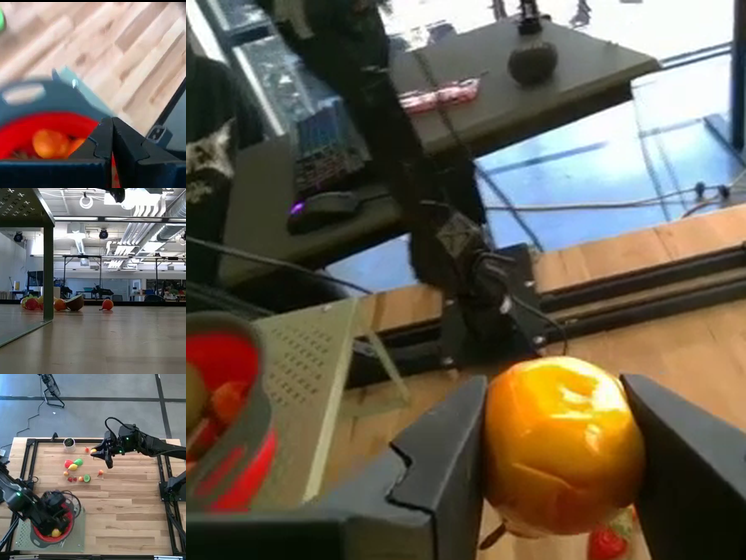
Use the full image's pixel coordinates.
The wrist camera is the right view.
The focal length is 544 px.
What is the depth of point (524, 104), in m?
0.87
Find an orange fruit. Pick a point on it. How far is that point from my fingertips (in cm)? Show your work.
Where the fingertips would meet: pixel (560, 394), depth ≈ 10.9 cm
Orange fruit: pixel (564, 439), depth ≈ 8.4 cm
Forward = object depth - fingertip depth = 8.4 - 10.9 = -2.5 cm
Right of the fingertips ≈ -0.2 cm
Down from the fingertips ≈ 0.3 cm
Straight-line distance = √(forward² + right² + down²) = √((-2.5)² + (-0.2)² + 0.3²) = 2.5 cm
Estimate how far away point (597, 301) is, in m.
0.68
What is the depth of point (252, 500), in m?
0.37
